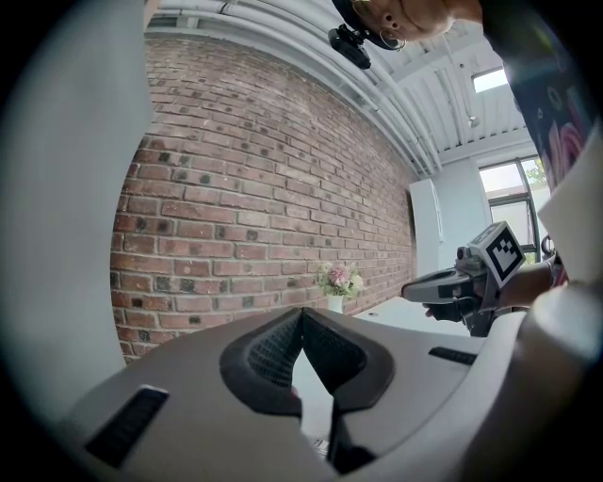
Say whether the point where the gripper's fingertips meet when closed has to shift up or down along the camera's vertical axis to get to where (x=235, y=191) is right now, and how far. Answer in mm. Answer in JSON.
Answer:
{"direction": "up", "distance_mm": 228}

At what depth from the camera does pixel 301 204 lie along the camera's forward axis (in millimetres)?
637

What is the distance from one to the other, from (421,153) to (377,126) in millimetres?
994

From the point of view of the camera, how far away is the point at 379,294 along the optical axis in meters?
0.967

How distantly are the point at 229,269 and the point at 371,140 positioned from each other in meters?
1.636

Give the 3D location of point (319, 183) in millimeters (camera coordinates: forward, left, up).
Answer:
(717, -98, 295)

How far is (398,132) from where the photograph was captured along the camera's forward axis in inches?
54.65

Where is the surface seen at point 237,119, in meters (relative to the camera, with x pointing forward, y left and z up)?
(0.495, 0.281, 0.536)

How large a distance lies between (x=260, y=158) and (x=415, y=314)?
3.871 feet

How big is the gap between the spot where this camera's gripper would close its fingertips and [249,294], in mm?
443

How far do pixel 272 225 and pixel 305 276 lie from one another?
26.3cm

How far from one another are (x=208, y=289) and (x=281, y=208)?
40.6cm

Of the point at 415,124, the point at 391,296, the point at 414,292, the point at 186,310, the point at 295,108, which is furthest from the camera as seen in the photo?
the point at 415,124

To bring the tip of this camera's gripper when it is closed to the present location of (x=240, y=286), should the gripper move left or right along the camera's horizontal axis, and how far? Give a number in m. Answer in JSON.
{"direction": "left", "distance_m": 0.220}

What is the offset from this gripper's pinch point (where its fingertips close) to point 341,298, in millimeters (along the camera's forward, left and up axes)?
(372, -137, -162)

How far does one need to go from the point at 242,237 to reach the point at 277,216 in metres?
0.162

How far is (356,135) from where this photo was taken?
1.030m

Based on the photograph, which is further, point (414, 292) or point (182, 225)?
point (182, 225)

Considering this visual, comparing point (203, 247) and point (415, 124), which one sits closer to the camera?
point (203, 247)

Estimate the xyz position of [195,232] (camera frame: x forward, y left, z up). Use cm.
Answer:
(40.3, 34.3, 2.0)

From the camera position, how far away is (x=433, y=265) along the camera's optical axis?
4.041 ft

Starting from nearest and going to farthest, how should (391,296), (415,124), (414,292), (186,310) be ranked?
(414,292) → (186,310) → (391,296) → (415,124)

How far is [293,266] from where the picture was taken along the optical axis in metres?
0.589

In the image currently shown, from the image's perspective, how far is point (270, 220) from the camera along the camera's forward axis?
1.807 feet

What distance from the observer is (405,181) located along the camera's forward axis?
1.636 metres

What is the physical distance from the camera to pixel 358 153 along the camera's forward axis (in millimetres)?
987

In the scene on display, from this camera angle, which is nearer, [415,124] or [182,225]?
[182,225]
